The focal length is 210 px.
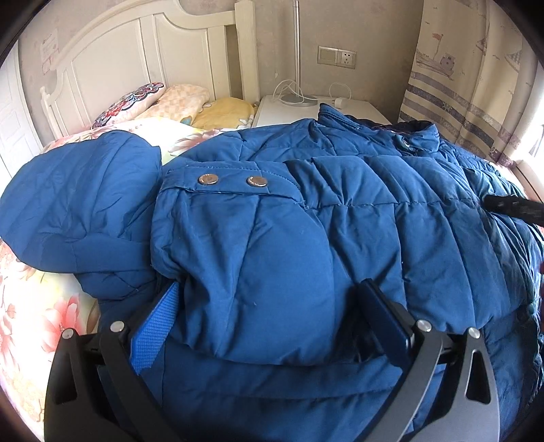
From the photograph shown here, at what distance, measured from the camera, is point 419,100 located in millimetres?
509

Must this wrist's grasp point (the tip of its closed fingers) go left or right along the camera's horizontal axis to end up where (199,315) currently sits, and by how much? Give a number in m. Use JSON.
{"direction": "left", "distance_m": 0.032}

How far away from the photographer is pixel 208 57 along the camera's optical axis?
64.5 cm

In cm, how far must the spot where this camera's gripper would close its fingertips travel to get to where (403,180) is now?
12.6

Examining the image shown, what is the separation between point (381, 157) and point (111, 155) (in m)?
0.236

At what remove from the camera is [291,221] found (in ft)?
0.361

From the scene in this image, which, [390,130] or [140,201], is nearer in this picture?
[140,201]

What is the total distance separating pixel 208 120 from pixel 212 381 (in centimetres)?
74.7

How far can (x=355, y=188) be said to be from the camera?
134mm

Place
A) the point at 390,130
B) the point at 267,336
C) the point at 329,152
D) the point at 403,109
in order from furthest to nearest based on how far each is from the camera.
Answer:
the point at 403,109, the point at 390,130, the point at 329,152, the point at 267,336

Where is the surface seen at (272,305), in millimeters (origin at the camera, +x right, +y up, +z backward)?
(1, -36, -88)

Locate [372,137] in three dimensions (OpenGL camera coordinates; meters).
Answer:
(0.123, 0.107, -0.220)

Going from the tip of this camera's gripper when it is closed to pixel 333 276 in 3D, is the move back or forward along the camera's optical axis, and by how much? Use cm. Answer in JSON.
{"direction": "back", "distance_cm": 2.8}

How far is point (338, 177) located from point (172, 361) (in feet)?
0.506

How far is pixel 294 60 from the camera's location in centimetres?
68.0

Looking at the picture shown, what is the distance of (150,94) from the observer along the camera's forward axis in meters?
0.564

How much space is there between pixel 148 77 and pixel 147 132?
819mm

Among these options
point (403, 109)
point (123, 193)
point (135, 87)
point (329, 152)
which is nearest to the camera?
point (123, 193)

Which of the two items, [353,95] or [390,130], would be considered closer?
[390,130]

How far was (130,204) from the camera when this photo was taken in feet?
0.401

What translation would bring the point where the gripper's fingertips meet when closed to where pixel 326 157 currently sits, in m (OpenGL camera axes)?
(0.044, 0.088, -0.026)

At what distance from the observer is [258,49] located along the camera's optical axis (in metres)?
0.641

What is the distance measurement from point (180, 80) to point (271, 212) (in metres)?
0.969

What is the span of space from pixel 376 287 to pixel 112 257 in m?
0.149

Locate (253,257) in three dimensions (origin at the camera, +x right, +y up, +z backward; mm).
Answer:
(-8, -15, -97)

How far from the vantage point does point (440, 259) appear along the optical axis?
10.1 cm

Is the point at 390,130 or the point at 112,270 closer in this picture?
the point at 112,270
